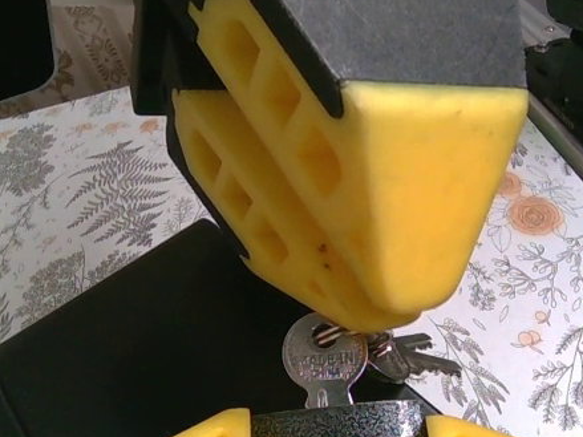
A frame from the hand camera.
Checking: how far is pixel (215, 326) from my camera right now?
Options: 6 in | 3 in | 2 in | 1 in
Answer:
6 in
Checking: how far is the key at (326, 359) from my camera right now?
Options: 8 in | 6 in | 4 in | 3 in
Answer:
4 in
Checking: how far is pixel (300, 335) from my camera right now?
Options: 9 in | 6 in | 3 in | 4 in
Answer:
4 in
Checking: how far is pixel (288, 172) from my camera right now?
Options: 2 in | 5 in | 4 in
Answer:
4 in
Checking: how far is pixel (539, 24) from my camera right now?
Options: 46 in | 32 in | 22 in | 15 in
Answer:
22 in
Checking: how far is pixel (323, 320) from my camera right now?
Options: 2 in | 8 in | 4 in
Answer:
4 in
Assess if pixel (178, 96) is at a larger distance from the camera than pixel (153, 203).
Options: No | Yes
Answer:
No
